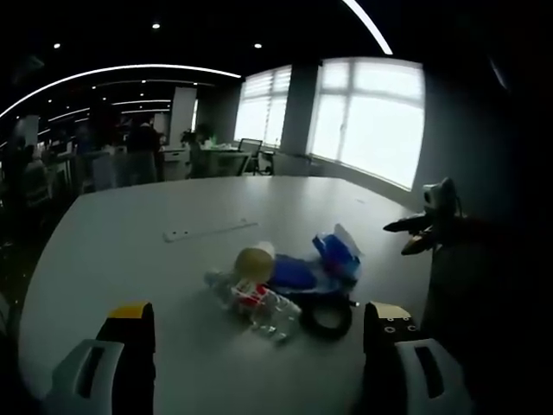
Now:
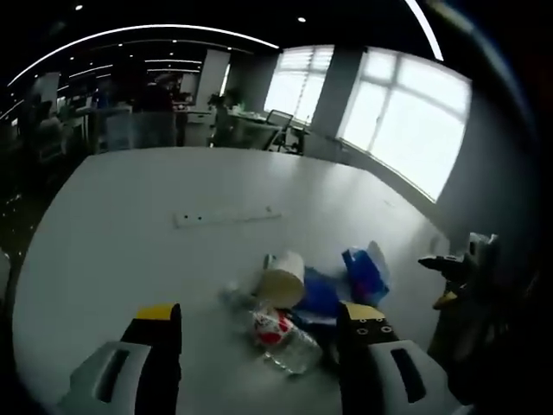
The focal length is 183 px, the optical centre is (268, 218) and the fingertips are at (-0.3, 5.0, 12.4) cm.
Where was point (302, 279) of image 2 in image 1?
[273, 256]
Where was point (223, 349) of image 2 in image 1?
[212, 323]
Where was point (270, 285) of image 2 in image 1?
[246, 263]
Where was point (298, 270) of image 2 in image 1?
[268, 250]
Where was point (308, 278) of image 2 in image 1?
[282, 262]
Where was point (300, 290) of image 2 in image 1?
[272, 261]
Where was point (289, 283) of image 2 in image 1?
[261, 258]
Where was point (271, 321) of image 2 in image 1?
[249, 288]
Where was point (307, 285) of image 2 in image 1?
[282, 266]
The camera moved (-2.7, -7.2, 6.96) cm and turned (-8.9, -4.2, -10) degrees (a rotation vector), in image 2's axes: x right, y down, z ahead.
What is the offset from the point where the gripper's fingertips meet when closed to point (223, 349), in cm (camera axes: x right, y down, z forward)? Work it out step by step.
Match in image 1: (212, 323)
Lens distortion: too large to triangulate
Depth by eye ≈ 20.9 cm
Right of the camera ≈ -6.6 cm
Down from the camera ≈ 18.9 cm
Offset = (right, down, depth) - fingertips = (-6.6, 18.9, 20.9) - (-0.3, 5.0, 12.4) = (-6.3, 13.9, 8.5) cm
Would closing now pinch that exact spot? no
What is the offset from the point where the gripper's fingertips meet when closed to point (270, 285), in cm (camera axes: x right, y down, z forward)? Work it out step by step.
Match in image 1: (246, 263)
Lens distortion: small
Corrected for the turn = (246, 263) rotated by (8.9, 4.2, 10) degrees = (255, 230)
Disparity in y = 230 - 285 = -55 px
Pixels from centre = 230 - 218 = 12 px
Depth = (focal length × move down - pixels from centre × move ahead) / disparity = (183 × (-7.2) - 12 × 6.96) / (-55) = (-1317.6 - 83.52) / (-55) = -1401.12 / (-55) = 25.5 cm
Right of the camera ≈ 0.2 cm
Down from the camera ≈ 9.8 cm
Offset = (right, down, depth) - fingertips = (0.2, 9.8, 25.5) - (-0.3, 5.0, 12.4) = (0.5, 4.8, 13.1) cm
Would closing now pinch that exact spot? no
